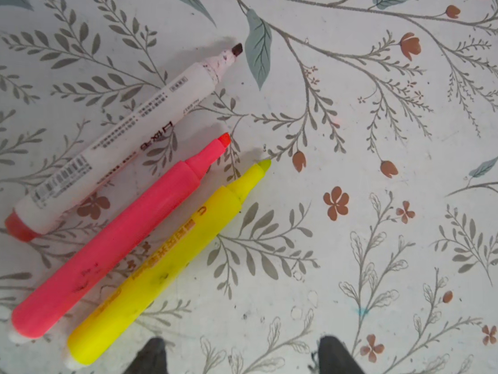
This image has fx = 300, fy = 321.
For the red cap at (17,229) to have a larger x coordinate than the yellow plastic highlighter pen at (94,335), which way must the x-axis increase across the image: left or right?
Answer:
left
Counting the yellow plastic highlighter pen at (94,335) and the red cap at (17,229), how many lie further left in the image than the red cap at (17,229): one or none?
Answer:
none
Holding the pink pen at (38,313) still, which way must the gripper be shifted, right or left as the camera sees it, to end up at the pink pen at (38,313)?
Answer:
left
